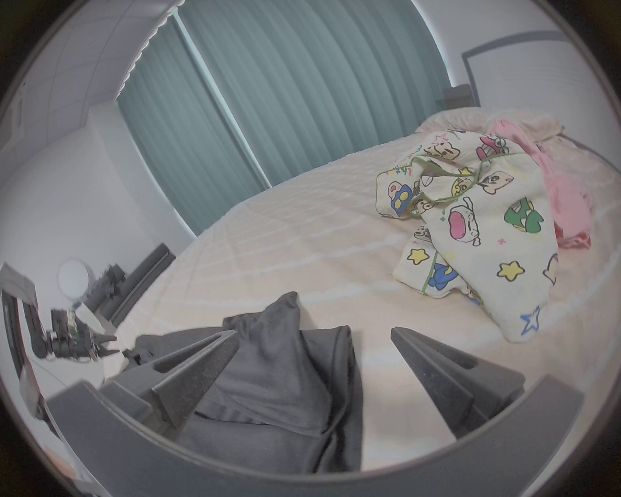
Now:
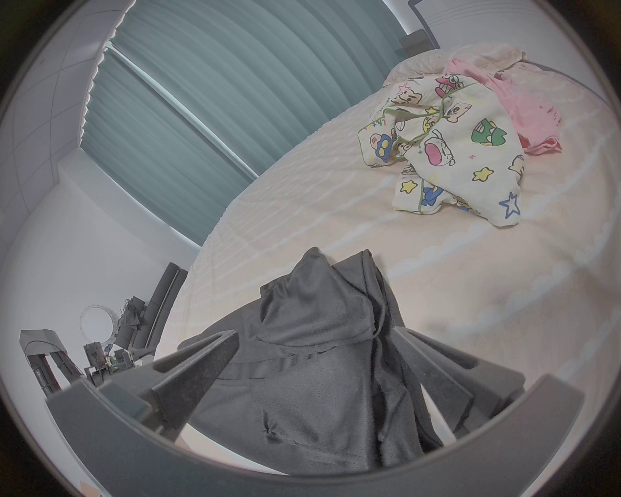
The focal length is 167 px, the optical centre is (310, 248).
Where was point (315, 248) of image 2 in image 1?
[294, 295]
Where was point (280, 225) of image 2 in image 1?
[270, 249]
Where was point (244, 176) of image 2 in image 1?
[258, 182]
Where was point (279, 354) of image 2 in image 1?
[222, 402]
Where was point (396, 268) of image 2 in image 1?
[376, 355]
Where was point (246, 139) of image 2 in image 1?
[269, 148]
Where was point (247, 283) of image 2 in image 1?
[217, 302]
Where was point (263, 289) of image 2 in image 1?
[226, 321]
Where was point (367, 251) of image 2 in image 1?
[346, 329]
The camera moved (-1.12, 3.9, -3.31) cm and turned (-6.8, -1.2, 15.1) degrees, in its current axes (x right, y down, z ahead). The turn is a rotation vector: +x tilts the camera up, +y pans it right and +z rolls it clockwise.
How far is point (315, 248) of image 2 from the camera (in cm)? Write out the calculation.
Same point in image 1: (294, 295)
Lens distortion: small
Without the rotation = (294, 295) rotated by (6.8, 1.2, -15.1) degrees = (308, 276)
Shift in y = 276 - 248 = 28 px
Pixels from centre = 276 - 248 = 28 px
Depth = (focal length * move down - pixels from centre * move ahead) / shift = (167 * 3.9 - 28 * (-3.31)) / 28 = (651.3 - (-92.68)) / 28 = 743.98 / 28 = 26.6 cm
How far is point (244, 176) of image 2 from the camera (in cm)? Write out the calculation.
Same point in image 1: (258, 182)
Lens distortion: too large to triangulate
Depth by eye: about 156.4 cm
